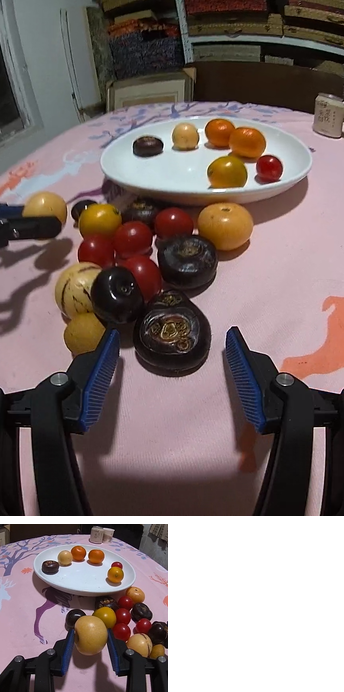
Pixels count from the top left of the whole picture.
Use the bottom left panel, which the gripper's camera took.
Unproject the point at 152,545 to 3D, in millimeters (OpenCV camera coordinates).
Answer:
(1035, -952, 1231)

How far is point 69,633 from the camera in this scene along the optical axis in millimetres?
107

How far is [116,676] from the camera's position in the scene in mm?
120

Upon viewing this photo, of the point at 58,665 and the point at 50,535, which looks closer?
the point at 58,665

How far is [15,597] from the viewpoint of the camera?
190 mm

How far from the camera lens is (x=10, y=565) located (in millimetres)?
271

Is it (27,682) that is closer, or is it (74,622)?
(27,682)

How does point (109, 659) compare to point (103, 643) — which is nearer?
point (103, 643)

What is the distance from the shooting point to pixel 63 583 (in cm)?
21.8

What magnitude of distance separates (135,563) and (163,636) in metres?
0.333

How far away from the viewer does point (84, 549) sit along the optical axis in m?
0.285

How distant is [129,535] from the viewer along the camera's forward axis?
1.222 m

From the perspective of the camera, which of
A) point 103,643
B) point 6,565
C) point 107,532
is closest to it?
point 103,643

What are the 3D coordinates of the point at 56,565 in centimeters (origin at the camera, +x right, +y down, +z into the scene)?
(-6.4, -9.8, 23.4)

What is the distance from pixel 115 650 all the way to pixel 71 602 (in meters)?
0.134

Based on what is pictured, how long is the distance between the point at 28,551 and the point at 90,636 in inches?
16.86

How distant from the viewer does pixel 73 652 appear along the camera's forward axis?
140 millimetres

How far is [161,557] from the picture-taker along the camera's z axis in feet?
3.809

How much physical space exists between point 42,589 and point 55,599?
4.1cm

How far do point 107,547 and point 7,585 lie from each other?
460mm

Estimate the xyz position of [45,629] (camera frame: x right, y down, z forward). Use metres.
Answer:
(-0.059, 0.033, 0.157)

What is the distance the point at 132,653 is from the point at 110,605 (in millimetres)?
112

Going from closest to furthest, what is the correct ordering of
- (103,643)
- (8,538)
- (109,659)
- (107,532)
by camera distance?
(103,643), (109,659), (107,532), (8,538)
